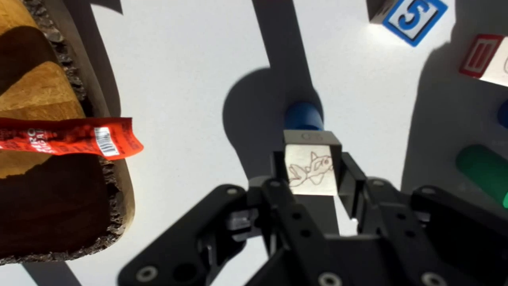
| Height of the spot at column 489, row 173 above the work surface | 3.6 cm |
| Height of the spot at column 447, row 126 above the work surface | 0.0 cm |
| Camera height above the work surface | 24.3 cm |
